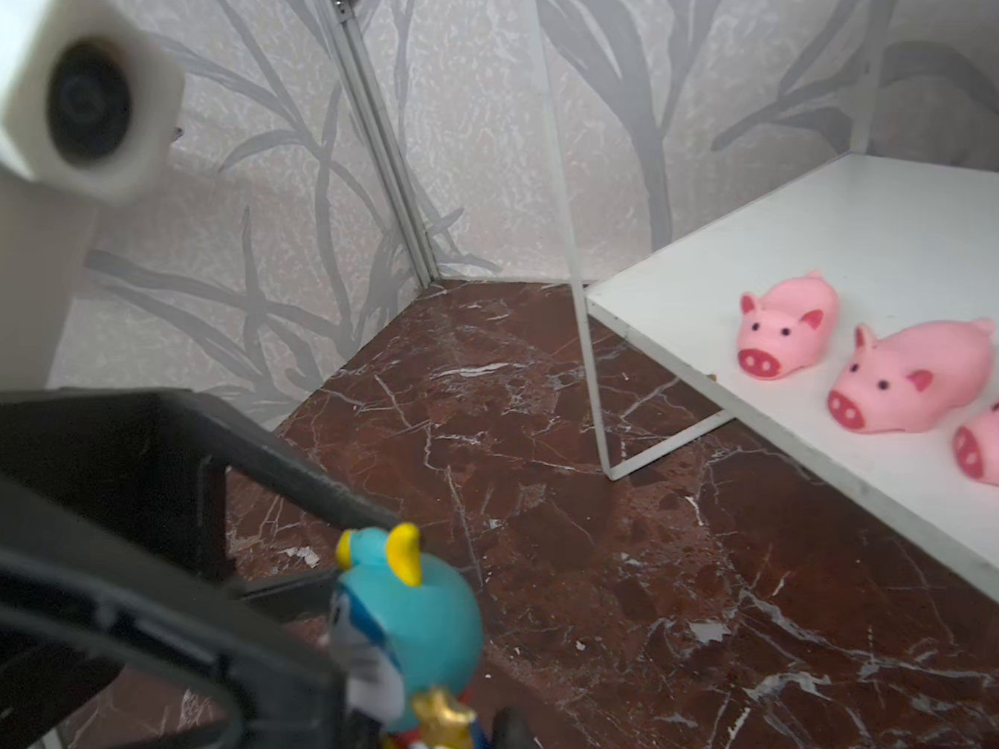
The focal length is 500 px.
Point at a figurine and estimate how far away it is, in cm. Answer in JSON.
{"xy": [919, 372], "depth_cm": 16.5}
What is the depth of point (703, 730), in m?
0.280
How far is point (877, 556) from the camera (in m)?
0.310
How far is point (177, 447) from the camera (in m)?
0.132
